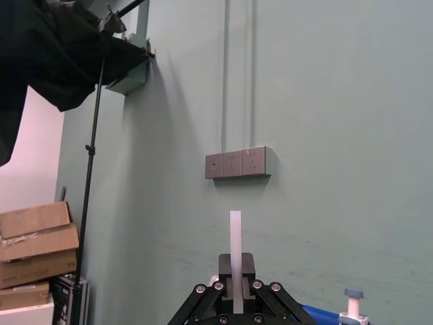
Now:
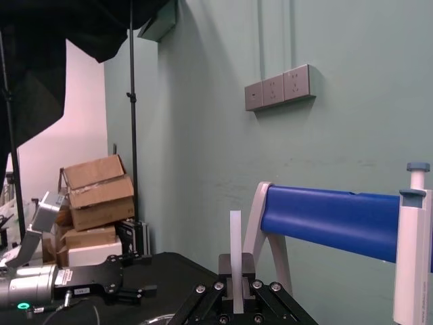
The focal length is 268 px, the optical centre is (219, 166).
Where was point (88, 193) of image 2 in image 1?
[23, 244]
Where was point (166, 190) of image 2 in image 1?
[114, 245]
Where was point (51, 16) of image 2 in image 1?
[16, 64]
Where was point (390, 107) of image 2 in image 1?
[334, 195]
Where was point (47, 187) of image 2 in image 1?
out of view
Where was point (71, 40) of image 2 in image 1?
[34, 87]
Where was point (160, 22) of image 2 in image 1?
[130, 79]
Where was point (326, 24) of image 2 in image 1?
[282, 113]
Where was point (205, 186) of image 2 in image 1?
[157, 247]
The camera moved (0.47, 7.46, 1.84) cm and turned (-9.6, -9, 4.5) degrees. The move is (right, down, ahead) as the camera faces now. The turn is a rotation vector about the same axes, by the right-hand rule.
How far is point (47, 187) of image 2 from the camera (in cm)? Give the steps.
Match in image 1: out of view, so can't triangulate
Depth: about 226.5 cm
